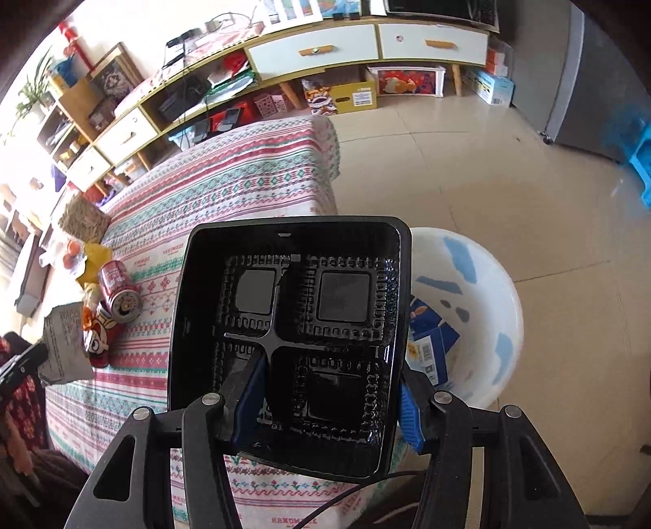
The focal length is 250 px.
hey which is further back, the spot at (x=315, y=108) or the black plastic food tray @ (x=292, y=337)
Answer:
the spot at (x=315, y=108)
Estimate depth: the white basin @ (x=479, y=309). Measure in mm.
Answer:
259 mm
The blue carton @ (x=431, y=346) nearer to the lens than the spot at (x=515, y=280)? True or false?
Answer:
true
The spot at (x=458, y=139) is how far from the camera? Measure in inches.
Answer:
27.1 in
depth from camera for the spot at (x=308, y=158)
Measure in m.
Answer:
0.308 m
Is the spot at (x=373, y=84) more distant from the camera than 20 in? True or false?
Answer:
true
